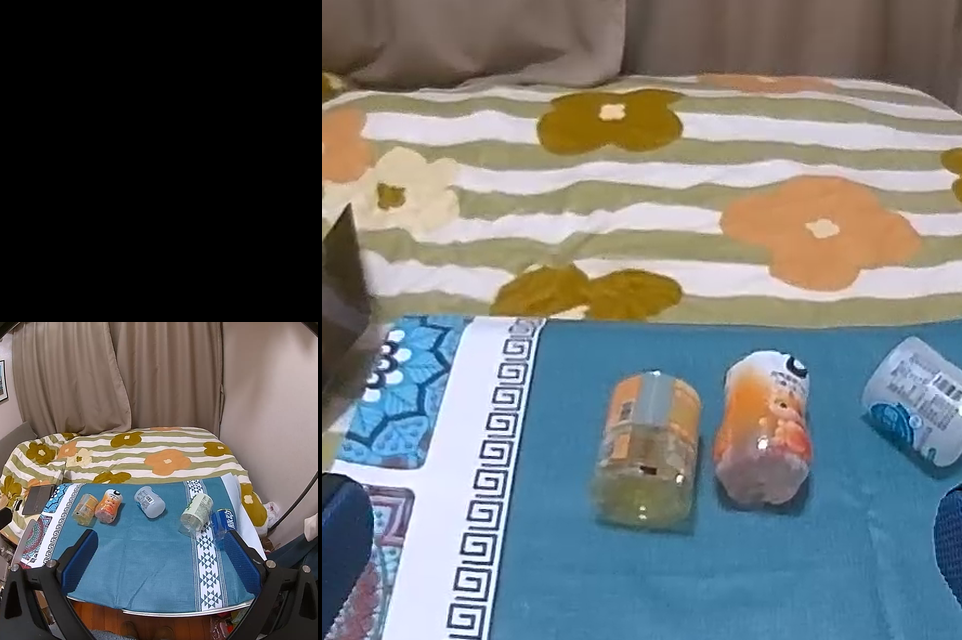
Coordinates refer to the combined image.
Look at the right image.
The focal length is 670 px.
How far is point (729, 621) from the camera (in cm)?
34.6
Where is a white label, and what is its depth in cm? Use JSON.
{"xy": [925, 400], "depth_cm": 40.8}
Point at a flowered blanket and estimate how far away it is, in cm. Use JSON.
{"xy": [609, 191], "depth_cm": 103.9}
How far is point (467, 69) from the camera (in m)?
1.443
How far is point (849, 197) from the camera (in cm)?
103.9
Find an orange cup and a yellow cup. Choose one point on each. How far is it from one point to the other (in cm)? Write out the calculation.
Orange cup: pixel (766, 443), depth ~ 37.6 cm
Yellow cup: pixel (647, 451), depth ~ 37.0 cm
Difference across the image ~ 6.9 cm
Depth difference = 37.6 - 37.0 = 0.6 cm
Distance = sqrt(difference across the image**2 + depth difference**2) = sqrt(6.9**2 + 0.6**2) = 6.9 cm
